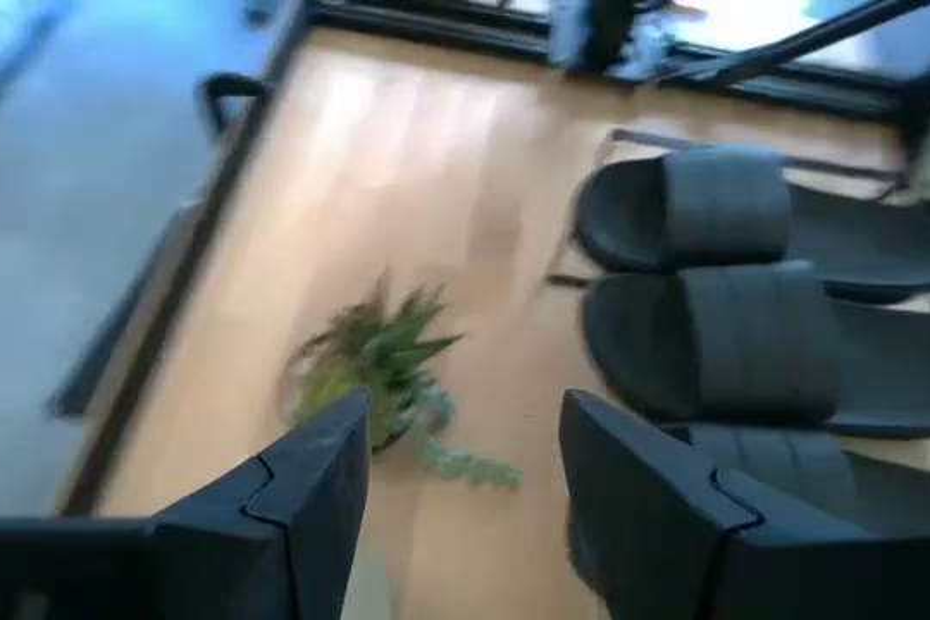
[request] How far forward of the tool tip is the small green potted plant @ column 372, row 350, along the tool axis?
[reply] 26.4 centimetres.
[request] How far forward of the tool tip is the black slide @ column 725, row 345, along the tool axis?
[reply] 16.5 centimetres.
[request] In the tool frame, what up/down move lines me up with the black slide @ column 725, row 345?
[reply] Down: 5.5 centimetres.
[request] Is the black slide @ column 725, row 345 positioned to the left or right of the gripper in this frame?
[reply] Right.
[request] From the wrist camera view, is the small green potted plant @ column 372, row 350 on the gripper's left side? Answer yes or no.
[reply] Yes.
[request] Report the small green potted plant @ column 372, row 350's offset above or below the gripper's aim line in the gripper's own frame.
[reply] Down: 10.1 centimetres.
